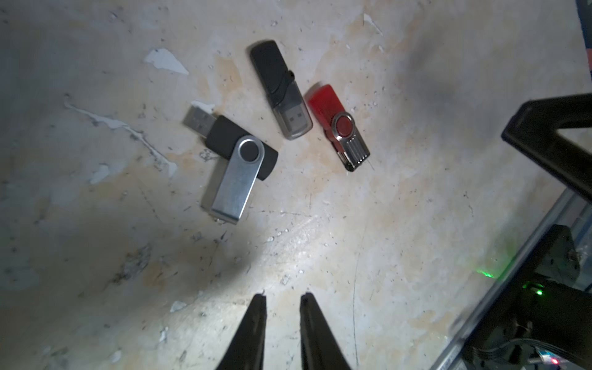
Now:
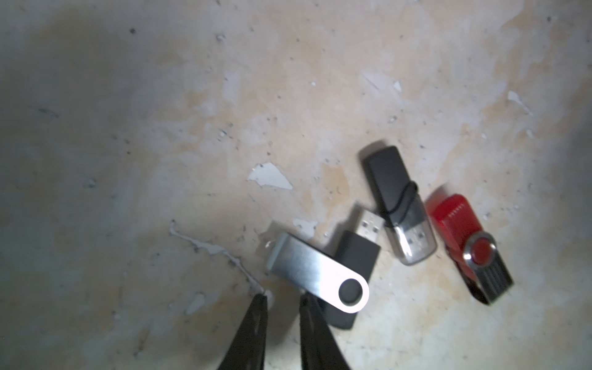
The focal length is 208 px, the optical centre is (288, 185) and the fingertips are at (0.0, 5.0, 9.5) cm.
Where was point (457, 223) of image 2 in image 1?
[326, 105]
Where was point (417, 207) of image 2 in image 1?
[293, 89]
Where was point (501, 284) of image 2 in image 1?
[360, 153]
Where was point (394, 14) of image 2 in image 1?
out of view
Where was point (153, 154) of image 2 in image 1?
[37, 27]
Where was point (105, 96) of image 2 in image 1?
out of view
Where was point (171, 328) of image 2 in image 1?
[75, 197]
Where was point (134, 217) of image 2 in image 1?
[22, 88]
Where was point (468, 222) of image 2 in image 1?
[334, 104]
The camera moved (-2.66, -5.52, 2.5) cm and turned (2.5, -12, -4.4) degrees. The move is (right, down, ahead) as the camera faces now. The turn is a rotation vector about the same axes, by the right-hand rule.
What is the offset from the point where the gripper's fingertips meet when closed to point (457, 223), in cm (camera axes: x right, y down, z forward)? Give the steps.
Match in image 1: (326, 105)
Lens distortion: small, but non-square pixels can throw off triangulation
Depth ≈ 10.0 cm
Right of the camera ≈ 8.2 cm
Down from the camera ≈ 1.7 cm
Offset = (right, down, depth) - fingertips = (8.2, 1.7, 10.0) - (0.0, 5.0, 9.5) = (8.2, -3.3, 0.5) cm
Between the fingers? no
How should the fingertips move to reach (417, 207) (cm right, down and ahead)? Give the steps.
Match in image 1: (293, 89)
Lens distortion: small, but non-square pixels can throw off triangulation
Depth ≈ 9.7 cm
Right of the camera = (x - centre x) × depth / focal length = (417 - 288) × 9.7 / 208 = 6.0 cm
Down from the camera = (y - centre y) × depth / focal length = (207 - 185) × 9.7 / 208 = 1.0 cm
Offset = (right, down, depth) - fingertips = (6.0, 1.0, 9.7) - (0.0, 5.0, 9.5) = (6.0, -4.0, 0.2) cm
Between the fingers? no
